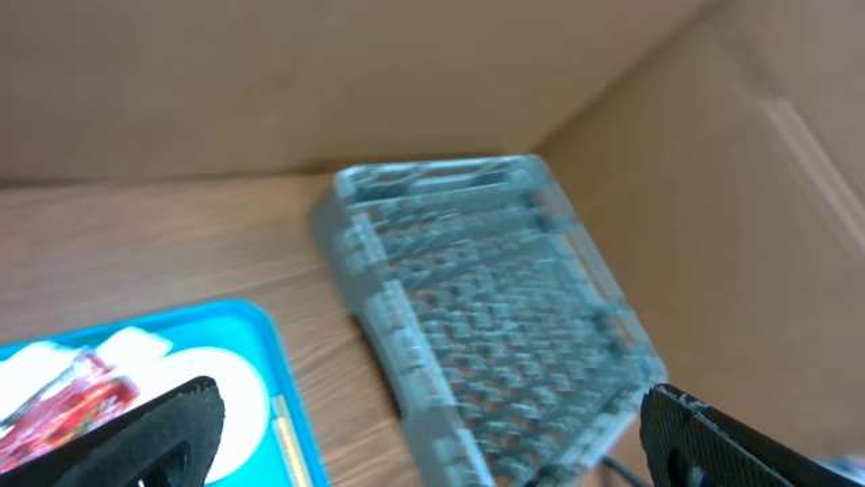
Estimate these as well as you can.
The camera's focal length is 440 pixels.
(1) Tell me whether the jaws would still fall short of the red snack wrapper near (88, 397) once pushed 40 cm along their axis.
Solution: No.
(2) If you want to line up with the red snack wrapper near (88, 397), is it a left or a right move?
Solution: left
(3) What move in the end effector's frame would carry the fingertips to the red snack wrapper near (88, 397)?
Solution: Left: 28.8 cm / down: 20.0 cm / forward: 19.7 cm.
